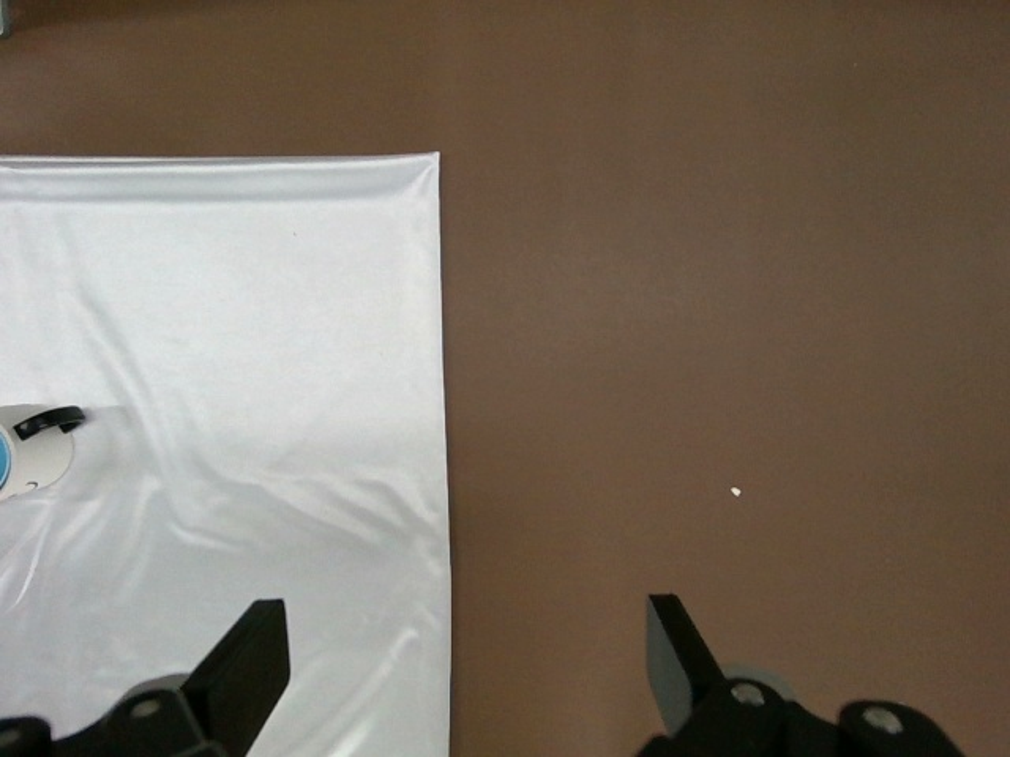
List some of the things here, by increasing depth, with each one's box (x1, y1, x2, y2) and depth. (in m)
- white mug: [0, 405, 85, 500]; 0.568 m
- white cloth: [0, 155, 450, 757]; 0.624 m

